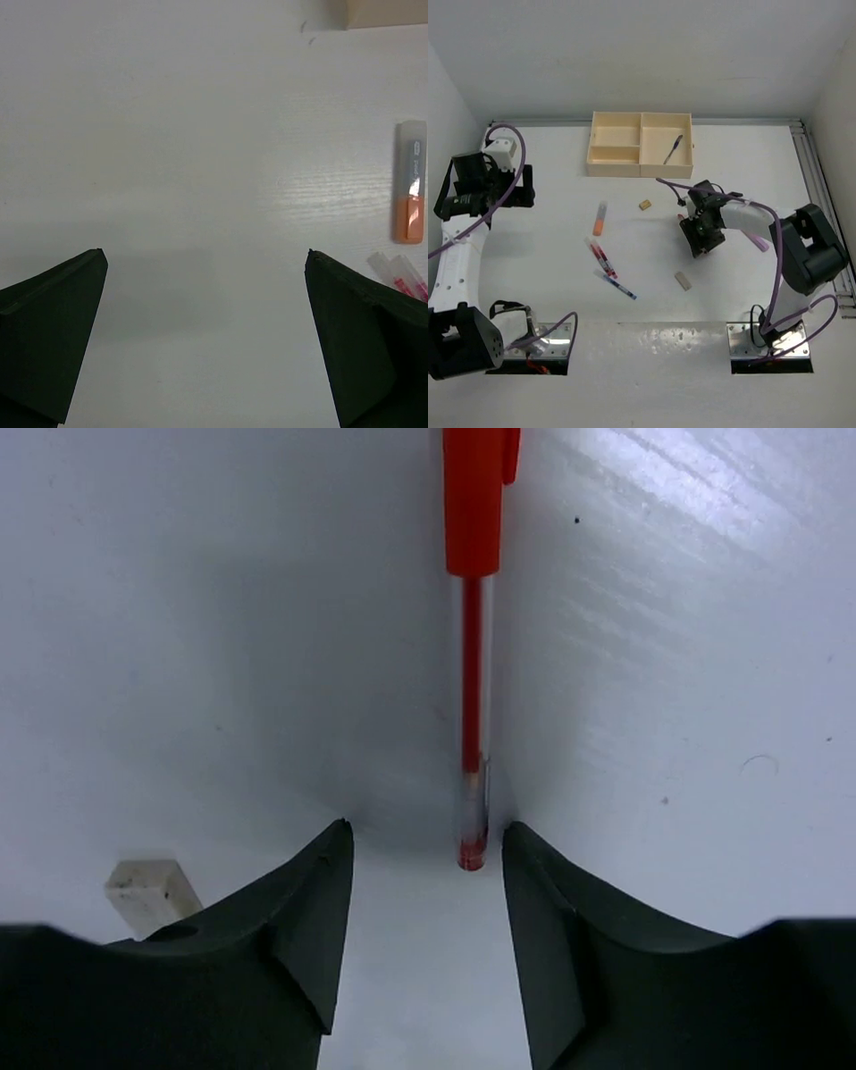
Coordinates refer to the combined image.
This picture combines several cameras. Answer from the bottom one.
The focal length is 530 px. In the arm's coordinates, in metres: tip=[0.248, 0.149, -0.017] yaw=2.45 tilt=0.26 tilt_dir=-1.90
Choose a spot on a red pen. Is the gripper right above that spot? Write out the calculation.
Red pen: pixel (472, 629)
Going straight down, the gripper lands at: (427, 832)
Error right in the picture ≈ 0.011 m
Error up in the picture ≈ 0.062 m
Picture right, in the arm's axes = (cos(yaw), sin(yaw)) = (cos(2.45), sin(2.45)) = (-0.770, 0.638)
Picture up, in the arm's axes = (-sin(yaw), cos(yaw)) = (-0.638, -0.770)
Move = error right × picture right + error up × picture up = 0.011 × (-0.770, 0.638) + 0.062 × (-0.638, -0.770) = (-0.048, -0.041) m
Target = tip + move = (0.248, 0.149) + (-0.048, -0.041) = (0.200, 0.108) m
Distance to move = √((-0.048)² + (-0.041)²) = 0.063 m
Lined up (within 0.02 m)? 0.063 ≥ 0.02, so no
